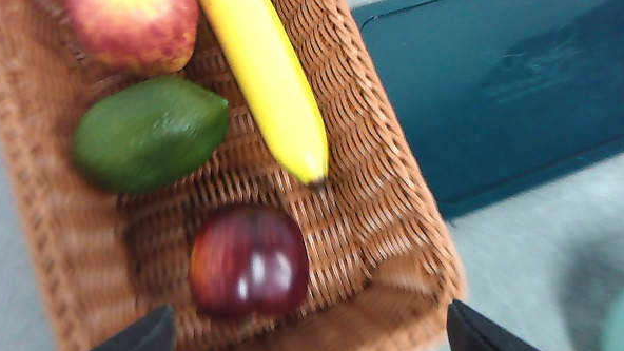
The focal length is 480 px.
Input: To get to the dark maroon plum seen at column 249, row 260, must the red apple seen at column 134, row 6 move right or left in the picture?
Output: Right
Input: which direction should the gripper slide sideways so it gets farther from the dark green oval fruit seen at column 150, row 133?
Output: Right
Input: The red apple seen at column 134, row 6 stays put; if you carried the brown wicker basket seen at column 388, row 212 there, would you move it right or left across the image?
Output: Left
Input: Taking the brown wicker basket seen at column 388, row 212 as the fixed target, in which direction, right or left, must the banana seen at column 262, row 53 travel within the frame?
Output: Right
